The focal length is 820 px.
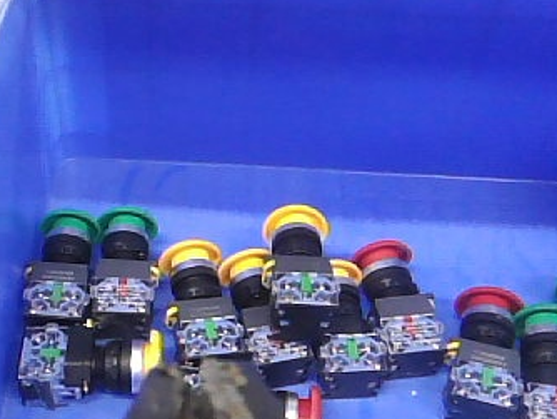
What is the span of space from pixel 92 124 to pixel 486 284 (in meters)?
0.272

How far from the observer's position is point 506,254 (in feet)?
1.793

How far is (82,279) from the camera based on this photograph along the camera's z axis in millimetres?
450

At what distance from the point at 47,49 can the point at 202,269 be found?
16.3cm

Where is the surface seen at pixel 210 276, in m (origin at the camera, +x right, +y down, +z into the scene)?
(-0.038, 0.038, 0.466)

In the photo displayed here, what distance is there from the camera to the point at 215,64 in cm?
51.1

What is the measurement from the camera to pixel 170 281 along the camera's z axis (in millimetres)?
472

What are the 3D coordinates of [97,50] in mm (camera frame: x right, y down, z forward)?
(-111, -97, 499)

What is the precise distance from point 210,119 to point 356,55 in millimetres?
102

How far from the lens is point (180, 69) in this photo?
513 mm

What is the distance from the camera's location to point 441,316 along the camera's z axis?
50.2 cm

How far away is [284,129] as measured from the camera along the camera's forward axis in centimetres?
55.2

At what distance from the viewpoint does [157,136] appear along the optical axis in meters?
0.550

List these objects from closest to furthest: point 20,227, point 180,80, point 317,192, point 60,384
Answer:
1. point 60,384
2. point 20,227
3. point 180,80
4. point 317,192

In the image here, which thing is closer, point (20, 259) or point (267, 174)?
point (20, 259)

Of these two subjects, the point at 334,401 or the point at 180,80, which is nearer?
the point at 334,401

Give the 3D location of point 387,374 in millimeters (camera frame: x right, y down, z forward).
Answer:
(61, 92, 465)

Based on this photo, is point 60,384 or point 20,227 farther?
point 20,227

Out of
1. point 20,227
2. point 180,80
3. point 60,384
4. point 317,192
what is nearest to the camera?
point 60,384

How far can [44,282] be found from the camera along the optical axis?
0.445 metres

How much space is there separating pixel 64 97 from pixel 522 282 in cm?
31.1

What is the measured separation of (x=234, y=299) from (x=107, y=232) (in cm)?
8.6

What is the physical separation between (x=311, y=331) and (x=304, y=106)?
165mm
